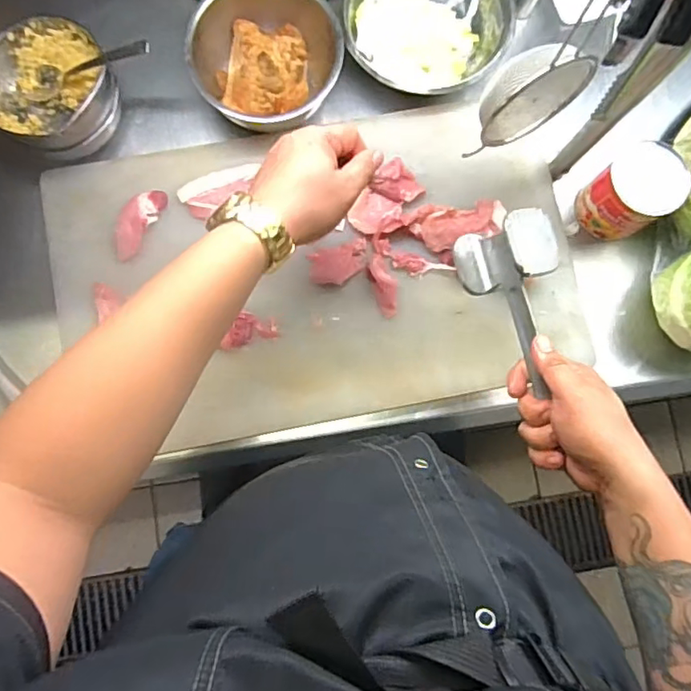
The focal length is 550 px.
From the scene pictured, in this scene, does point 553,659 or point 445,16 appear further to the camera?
point 445,16

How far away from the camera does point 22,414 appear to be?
323 mm

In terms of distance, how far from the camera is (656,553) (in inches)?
17.04

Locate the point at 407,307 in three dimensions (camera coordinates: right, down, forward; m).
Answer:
(0.073, -0.045, 0.647)

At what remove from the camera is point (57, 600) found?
0.30 metres

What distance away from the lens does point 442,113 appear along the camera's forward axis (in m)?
0.68

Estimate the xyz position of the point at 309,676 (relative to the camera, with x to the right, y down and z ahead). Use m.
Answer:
(-0.013, 0.116, 0.193)

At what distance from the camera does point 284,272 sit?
636 mm

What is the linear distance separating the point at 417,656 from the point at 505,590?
0.204ft

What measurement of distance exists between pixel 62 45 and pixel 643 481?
74.9cm

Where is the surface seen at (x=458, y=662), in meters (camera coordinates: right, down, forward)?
(0.049, 0.137, 0.240)

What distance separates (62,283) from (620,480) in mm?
603

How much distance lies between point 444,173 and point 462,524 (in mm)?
485

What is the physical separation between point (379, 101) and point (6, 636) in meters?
0.65

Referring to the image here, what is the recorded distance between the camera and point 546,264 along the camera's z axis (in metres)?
0.50

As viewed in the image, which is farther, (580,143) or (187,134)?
(187,134)

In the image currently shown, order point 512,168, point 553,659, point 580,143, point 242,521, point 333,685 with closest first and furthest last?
1. point 333,685
2. point 553,659
3. point 242,521
4. point 580,143
5. point 512,168

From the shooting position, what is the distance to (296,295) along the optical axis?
0.64 meters

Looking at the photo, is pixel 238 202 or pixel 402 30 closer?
pixel 238 202

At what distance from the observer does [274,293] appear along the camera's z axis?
63.5 cm

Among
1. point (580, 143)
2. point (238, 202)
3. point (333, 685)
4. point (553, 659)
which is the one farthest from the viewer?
point (580, 143)

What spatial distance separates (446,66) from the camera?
67.9 centimetres

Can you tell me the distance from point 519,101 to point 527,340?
10.30 inches
